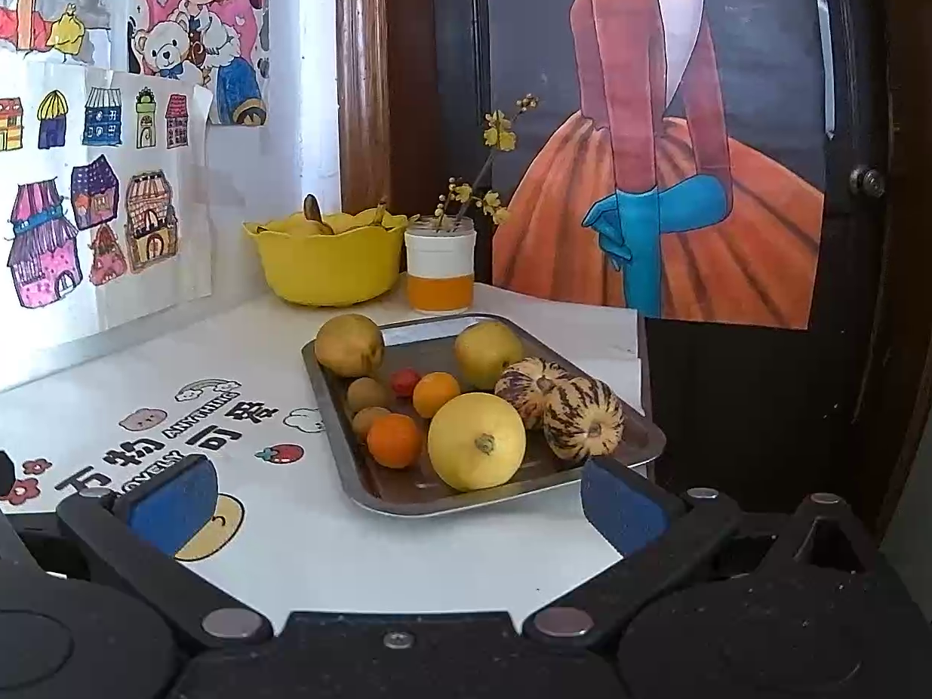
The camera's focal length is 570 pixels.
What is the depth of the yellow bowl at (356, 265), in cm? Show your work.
Real size ~ 16.8 cm
Edges: (261, 260), (400, 259)
Size in the image = sqrt((400 - 261)**2 + (260 - 259)**2) = 139 px
Depth = focal length * real size / size in the image = 570 * 16.8 / 139 = 68.9 cm
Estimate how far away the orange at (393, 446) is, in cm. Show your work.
Real size ~ 3.3 cm
Edges: (390, 467), (399, 413)
Size in the image = sqrt((399 - 390)**2 + (467 - 413)**2) = 55 px
Depth = focal length * real size / size in the image = 570 * 3.3 / 55 = 34.2 cm
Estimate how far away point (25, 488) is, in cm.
29.3
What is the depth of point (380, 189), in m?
0.791
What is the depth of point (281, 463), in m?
0.346
